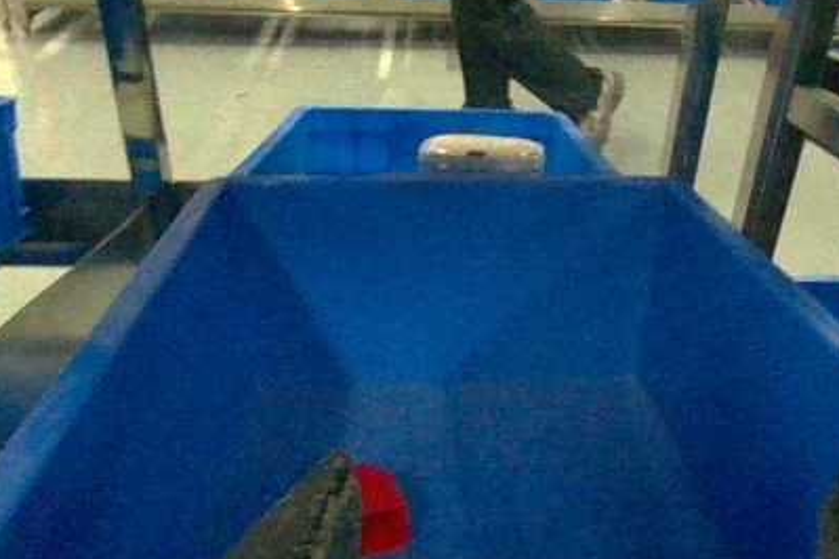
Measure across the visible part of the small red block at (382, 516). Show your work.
Physical size ≈ 5.1 cm
Edges: (379, 467), (386, 553)
Size in pixels = √((386 − 379)² + (553 − 467)²) = 86 px
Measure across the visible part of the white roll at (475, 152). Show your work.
Physical size ≈ 13.1 cm
Edges: (419, 151), (543, 154)
Size in pixels = √((543 − 419)² + (154 − 151)²) = 124 px
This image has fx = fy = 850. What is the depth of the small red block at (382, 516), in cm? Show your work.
Depth = focal length × physical size ÷ size in pixels = 850 × 5.1 ÷ 86 = 50.4 cm
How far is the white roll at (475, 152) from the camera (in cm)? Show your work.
Depth = focal length × physical size ÷ size in pixels = 850 × 13.1 ÷ 124 = 89.8 cm
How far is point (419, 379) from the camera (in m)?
0.68
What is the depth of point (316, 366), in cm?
66.6
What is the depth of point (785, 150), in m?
1.03
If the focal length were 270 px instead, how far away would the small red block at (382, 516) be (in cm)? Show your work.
Depth = focal length × physical size ÷ size in pixels = 270 × 5.1 ÷ 86 = 16.0 cm
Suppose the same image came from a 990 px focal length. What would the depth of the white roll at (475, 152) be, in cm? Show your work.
Depth = focal length × physical size ÷ size in pixels = 990 × 13.1 ÷ 124 = 104.6 cm
